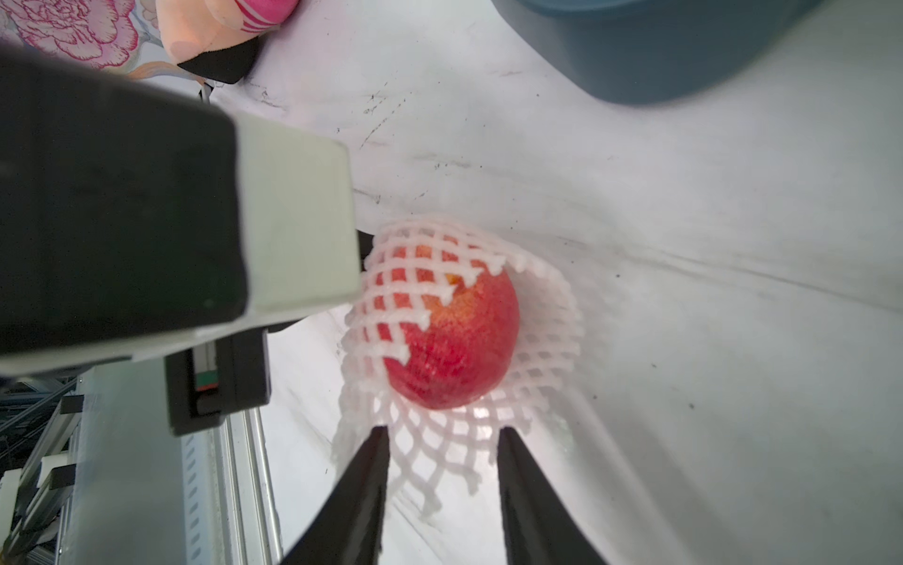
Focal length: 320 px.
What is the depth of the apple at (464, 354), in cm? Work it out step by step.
Actual span ≈ 3.7 cm
Edge pixels: (428, 296), (487, 391)
Span in pixels = sqrt((487 - 428)^2 + (391 - 296)^2) = 112 px
Distance from the camera = focal length * actual span / span in pixels = 320 * 3.7 / 112 = 10.6 cm
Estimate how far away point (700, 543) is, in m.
0.100
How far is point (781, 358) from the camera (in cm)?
9.7
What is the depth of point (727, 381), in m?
0.103
